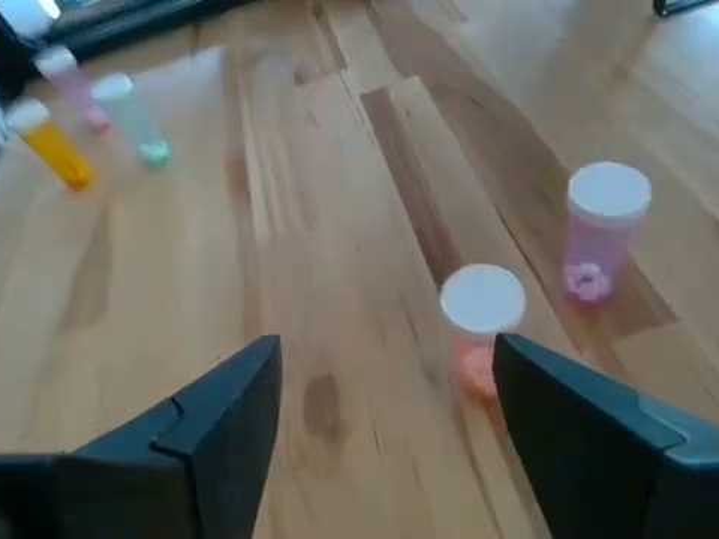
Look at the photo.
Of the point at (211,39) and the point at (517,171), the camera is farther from the point at (211,39).
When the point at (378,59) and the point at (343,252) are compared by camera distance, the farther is the point at (378,59).
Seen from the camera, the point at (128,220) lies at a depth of 12.8 inches.
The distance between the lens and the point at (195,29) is 19.1 inches.
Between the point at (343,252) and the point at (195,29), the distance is 14.1 inches.
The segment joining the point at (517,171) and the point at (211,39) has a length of 13.5 inches.
